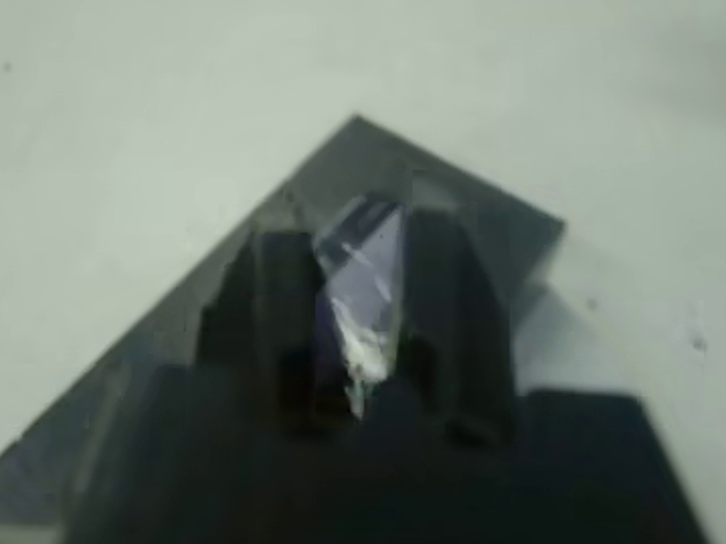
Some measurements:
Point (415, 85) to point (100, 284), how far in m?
0.097

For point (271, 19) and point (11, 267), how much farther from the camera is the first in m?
0.033

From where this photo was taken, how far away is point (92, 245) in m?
0.152

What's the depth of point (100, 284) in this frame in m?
0.146

